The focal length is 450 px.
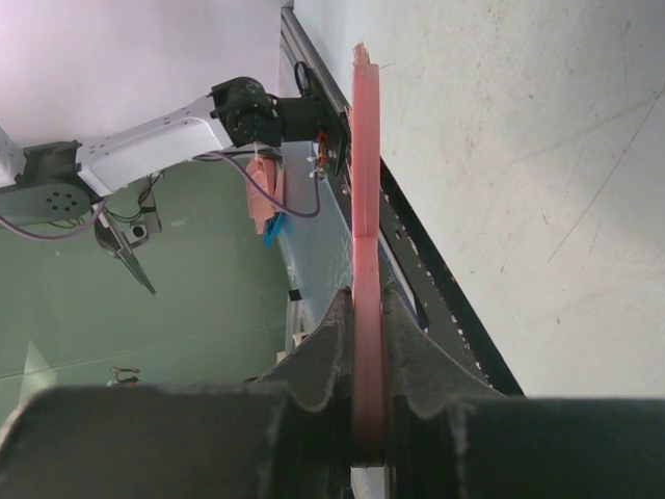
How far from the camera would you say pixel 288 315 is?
3.518ft

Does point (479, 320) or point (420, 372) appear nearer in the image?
point (420, 372)

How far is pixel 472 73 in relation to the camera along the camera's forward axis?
12.49 inches

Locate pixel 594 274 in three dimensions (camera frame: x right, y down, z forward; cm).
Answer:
(14.6, 1.4, 23.5)

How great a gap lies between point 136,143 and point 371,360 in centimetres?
56.4

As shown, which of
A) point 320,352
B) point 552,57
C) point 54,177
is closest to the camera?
point 320,352

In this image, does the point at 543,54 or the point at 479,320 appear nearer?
the point at 543,54

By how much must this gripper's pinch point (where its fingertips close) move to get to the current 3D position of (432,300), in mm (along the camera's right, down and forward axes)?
(83, 32, 271)

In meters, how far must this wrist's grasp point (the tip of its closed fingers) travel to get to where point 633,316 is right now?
0.158

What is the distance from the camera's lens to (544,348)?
0.928ft

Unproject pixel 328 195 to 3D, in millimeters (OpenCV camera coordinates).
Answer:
(-4, -83, 701)

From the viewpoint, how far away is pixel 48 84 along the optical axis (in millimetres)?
835

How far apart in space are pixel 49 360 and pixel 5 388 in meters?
0.172

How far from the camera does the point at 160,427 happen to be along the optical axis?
34mm

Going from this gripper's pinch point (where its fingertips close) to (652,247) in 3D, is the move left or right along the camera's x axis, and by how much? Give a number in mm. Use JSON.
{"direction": "right", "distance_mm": 141}

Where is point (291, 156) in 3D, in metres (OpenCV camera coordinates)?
(-0.081, -0.187, 0.916)

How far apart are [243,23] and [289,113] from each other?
33.3cm

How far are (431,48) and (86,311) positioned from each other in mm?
1617

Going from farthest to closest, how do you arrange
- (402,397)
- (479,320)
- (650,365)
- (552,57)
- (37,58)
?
(37,58), (479,320), (552,57), (650,365), (402,397)

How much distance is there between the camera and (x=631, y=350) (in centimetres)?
21.9

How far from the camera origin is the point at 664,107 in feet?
0.611

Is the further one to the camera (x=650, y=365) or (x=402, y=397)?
(x=650, y=365)

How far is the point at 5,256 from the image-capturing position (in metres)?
1.484

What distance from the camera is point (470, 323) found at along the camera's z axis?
371 mm

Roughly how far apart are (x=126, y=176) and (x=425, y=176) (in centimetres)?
40.3

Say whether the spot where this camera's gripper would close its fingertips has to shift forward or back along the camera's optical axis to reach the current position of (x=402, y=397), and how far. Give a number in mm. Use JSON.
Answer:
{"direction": "back", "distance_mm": 80}

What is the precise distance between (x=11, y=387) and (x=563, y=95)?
1.958 m
